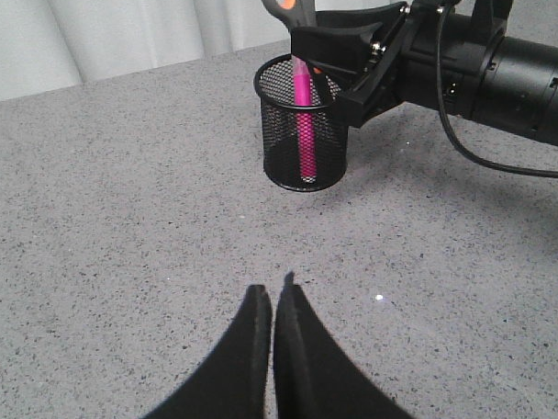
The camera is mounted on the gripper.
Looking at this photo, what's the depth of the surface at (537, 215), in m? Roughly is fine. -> About 0.39 m.
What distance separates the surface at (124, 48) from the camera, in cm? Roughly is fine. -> I'd estimate 55 cm.
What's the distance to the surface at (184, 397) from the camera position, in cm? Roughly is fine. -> It's about 7 cm away.
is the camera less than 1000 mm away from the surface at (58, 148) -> Yep
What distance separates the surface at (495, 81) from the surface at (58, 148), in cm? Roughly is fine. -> Best guess: 41 cm.
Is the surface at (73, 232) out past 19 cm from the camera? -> Yep
